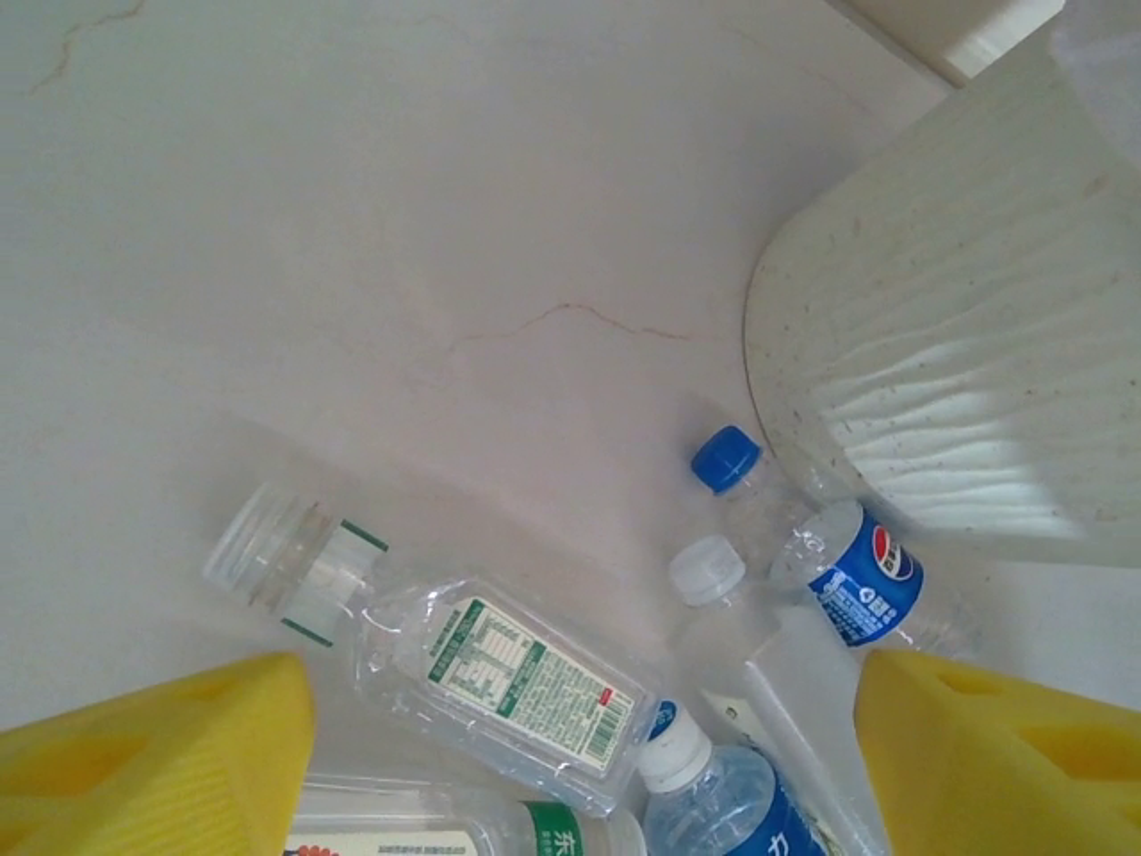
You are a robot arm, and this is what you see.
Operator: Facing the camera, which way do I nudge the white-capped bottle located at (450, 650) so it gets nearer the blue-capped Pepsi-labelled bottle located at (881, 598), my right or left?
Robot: Left.
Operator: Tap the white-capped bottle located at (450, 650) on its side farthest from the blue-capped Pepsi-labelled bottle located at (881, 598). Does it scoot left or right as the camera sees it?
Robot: Right.
